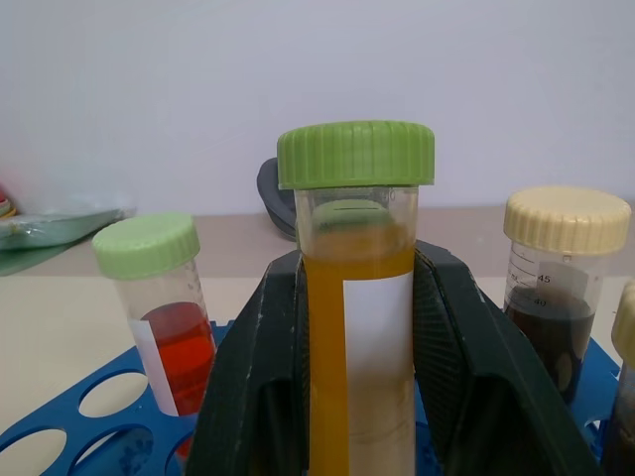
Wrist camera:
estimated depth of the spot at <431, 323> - 7.3 centimetres
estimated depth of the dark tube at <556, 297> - 12.3 centimetres
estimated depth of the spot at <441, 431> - 6.8 centimetres
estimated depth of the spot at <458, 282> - 7.3 centimetres
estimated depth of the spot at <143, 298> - 13.0 centimetres
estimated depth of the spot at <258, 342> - 6.2 centimetres
